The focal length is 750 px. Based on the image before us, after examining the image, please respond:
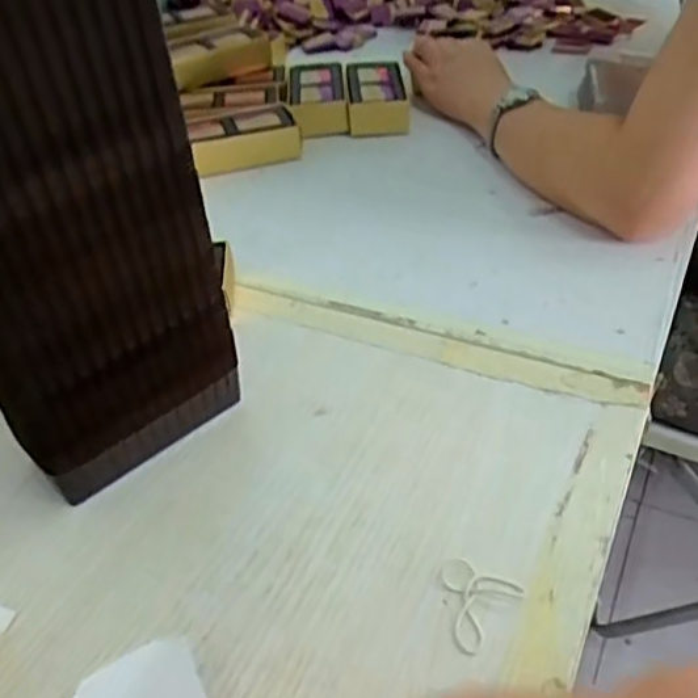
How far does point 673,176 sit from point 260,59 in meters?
0.441

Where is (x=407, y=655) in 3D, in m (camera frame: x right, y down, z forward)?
(0.024, 0.126, 0.308)

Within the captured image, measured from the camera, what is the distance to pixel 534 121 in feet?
1.938

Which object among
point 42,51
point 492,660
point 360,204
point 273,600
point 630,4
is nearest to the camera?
point 42,51

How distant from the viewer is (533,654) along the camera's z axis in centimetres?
30.1

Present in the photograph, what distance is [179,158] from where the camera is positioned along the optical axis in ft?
1.070

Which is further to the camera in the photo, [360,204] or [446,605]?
[360,204]

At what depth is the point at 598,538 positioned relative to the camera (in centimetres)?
34.6

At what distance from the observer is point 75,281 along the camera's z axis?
0.320 meters

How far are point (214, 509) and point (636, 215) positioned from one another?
0.359m

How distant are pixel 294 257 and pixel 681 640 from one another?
2.403ft

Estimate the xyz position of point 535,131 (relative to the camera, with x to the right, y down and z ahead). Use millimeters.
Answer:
(148, -172, 589)

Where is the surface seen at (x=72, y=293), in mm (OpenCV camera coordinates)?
(-119, -24, 321)

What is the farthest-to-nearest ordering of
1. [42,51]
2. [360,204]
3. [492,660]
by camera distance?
[360,204] > [492,660] > [42,51]

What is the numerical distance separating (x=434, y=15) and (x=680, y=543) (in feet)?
2.870

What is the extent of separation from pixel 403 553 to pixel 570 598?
7.6cm

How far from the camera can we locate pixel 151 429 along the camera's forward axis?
0.387 metres

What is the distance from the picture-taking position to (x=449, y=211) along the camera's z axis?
0.584m

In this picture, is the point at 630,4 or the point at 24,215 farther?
the point at 630,4

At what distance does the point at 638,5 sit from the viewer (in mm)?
987

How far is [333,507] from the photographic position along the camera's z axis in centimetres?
37.0

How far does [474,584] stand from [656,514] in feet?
3.354
